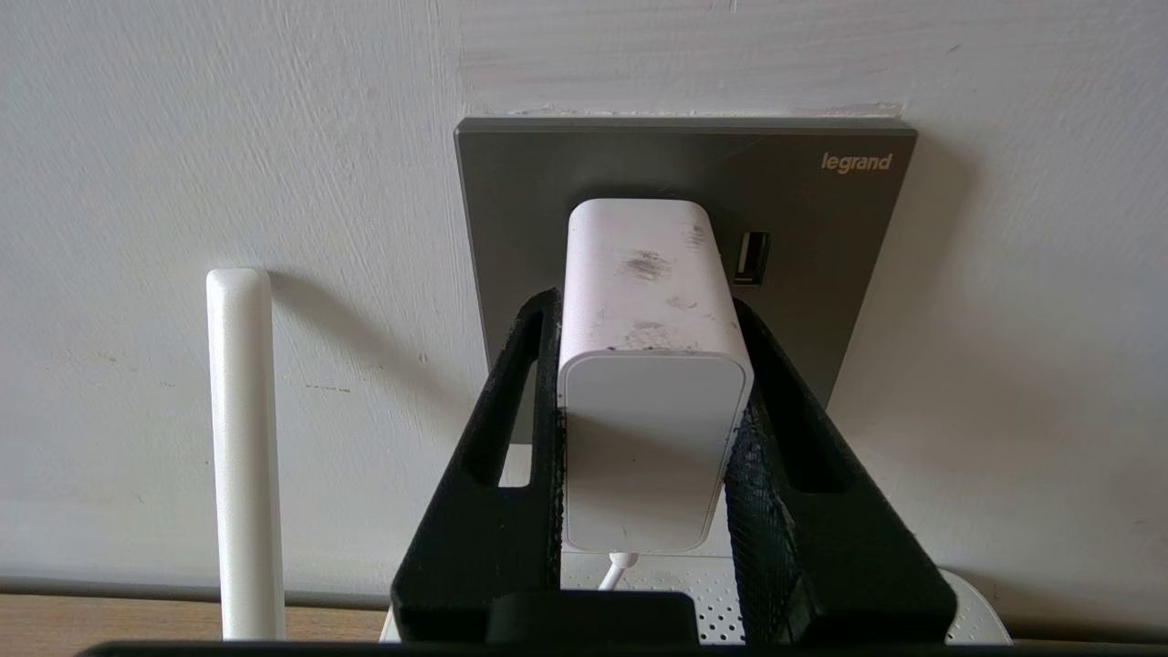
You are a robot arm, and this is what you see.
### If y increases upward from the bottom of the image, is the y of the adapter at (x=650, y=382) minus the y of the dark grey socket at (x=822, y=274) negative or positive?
negative

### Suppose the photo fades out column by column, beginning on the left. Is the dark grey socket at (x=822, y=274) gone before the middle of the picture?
no

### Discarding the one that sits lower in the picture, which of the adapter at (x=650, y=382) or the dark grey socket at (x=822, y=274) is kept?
the dark grey socket

